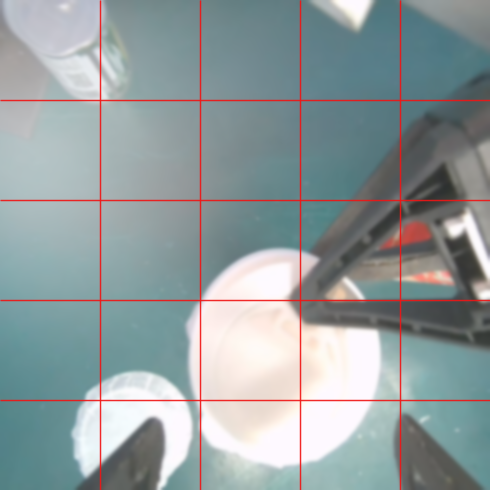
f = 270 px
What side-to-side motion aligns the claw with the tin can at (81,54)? left: 16.1 cm
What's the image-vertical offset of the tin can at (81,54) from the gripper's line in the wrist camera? up: 13.0 cm
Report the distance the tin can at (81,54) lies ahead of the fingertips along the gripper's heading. 21.2 cm
